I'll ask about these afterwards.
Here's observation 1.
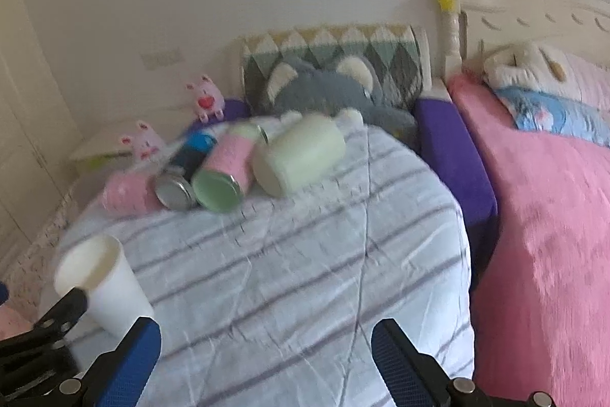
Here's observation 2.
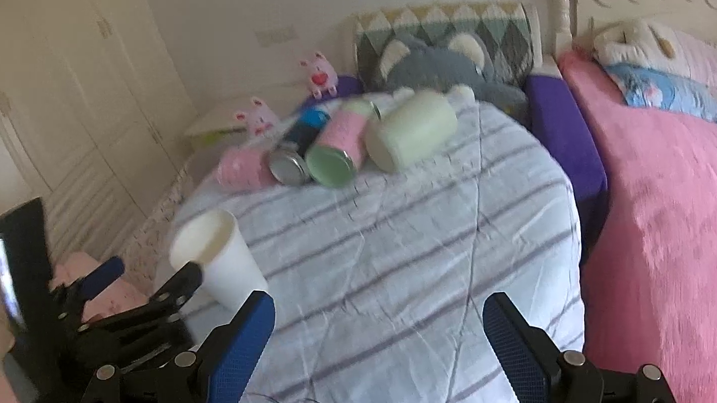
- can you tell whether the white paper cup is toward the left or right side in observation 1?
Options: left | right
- left
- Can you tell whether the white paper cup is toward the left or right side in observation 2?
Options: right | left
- left
